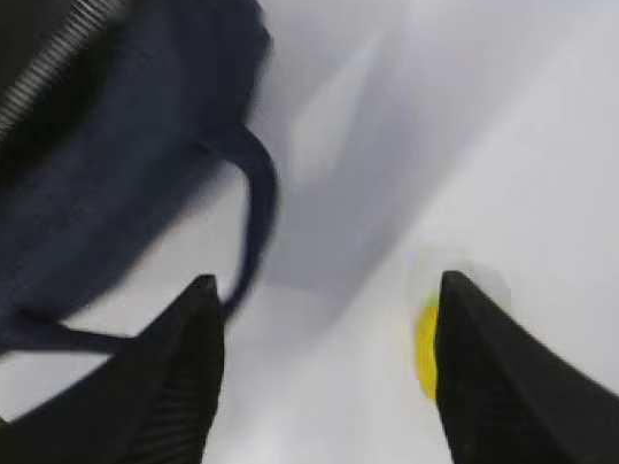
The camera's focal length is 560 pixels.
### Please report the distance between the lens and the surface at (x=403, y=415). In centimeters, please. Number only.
41.2

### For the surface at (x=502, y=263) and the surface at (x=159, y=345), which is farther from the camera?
surface at (x=502, y=263)

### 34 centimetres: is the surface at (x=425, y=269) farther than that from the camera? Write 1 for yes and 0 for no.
1

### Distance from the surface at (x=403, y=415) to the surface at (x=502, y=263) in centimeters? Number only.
13.0

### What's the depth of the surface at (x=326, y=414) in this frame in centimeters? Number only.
43.0

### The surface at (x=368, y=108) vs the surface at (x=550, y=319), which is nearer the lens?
surface at (x=550, y=319)

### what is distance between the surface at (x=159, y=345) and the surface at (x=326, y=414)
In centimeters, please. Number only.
36.1

